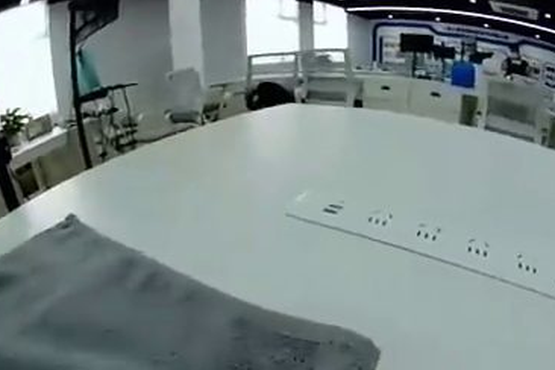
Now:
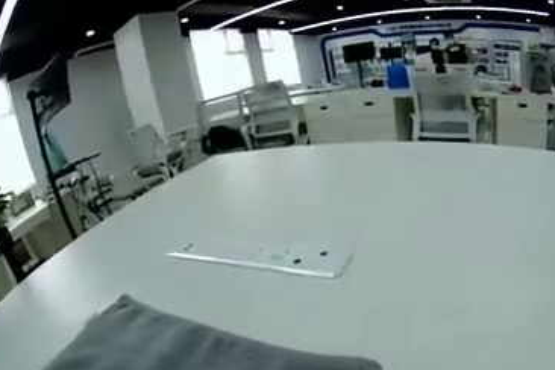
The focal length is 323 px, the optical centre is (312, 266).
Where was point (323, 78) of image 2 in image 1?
[372, 62]
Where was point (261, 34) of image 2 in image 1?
[316, 5]
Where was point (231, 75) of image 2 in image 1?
[279, 40]
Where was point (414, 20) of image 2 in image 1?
[472, 25]
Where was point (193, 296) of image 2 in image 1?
[416, 321]
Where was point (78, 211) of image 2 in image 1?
[99, 145]
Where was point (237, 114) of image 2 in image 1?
[290, 76]
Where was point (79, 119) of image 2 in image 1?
[116, 57]
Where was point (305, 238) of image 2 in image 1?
[541, 242]
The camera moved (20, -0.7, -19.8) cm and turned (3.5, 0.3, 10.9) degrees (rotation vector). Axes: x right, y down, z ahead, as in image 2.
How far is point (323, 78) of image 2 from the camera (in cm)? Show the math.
Same point in image 1: (372, 62)
Lens distortion: too large to triangulate
Estimated depth ≈ 615.1 cm
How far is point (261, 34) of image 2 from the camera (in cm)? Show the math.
Same point in image 1: (316, 5)
Lens distortion: too large to triangulate
Estimated depth ≈ 539.2 cm
